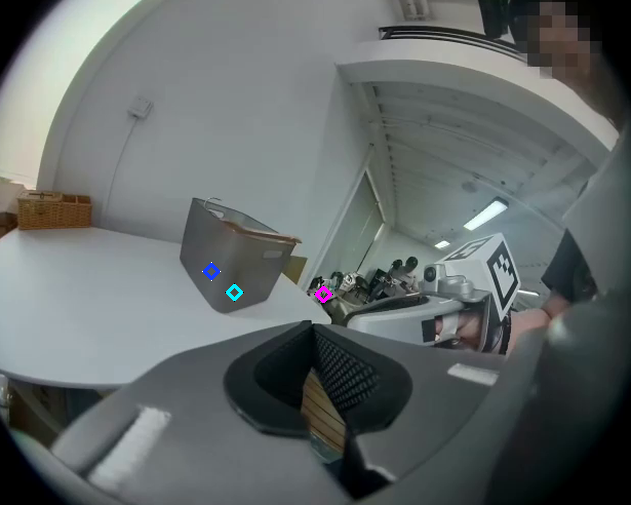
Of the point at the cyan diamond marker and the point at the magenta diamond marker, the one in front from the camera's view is the point at the cyan diamond marker.
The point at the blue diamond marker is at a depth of 36 cm.
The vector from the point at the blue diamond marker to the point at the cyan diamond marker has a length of 8 cm.
